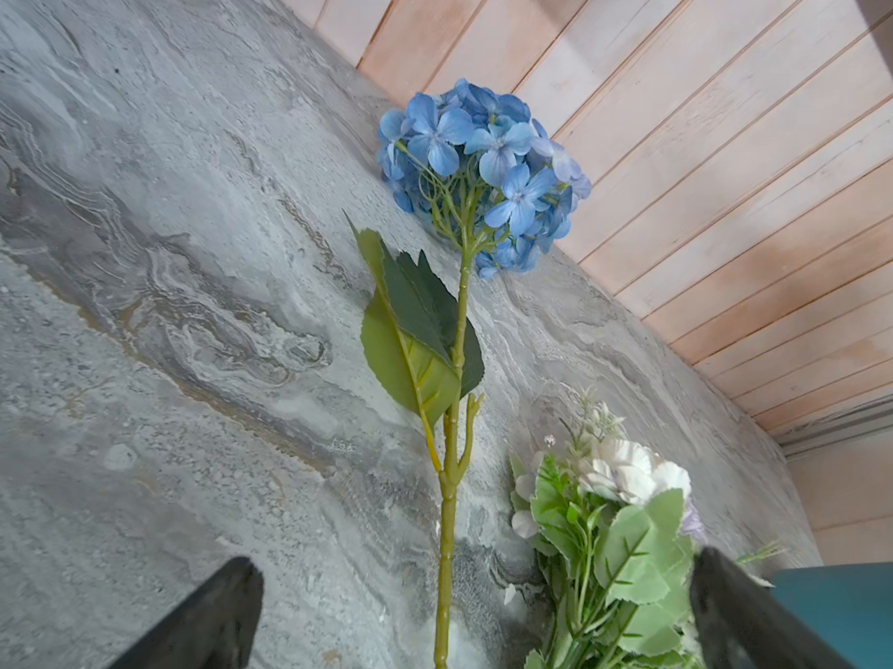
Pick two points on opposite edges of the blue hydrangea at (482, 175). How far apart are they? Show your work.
Physical size ≈ 14.2 cm
Edges: (410, 101), (551, 247)
Apparent size = √((551 − 410)² + (247 − 101)²) = 203 px
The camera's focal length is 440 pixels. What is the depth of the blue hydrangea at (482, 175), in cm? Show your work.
Distance from the camera = focal length × physical size / apparent size = 440 × 14.2 / 203 = 30.8 cm
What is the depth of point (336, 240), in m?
0.308
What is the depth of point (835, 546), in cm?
69.4
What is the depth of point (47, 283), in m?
0.189
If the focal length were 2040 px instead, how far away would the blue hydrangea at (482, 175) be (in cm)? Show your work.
Distance from the camera = focal length × physical size / apparent size = 2040 × 14.2 / 203 = 142.7 cm
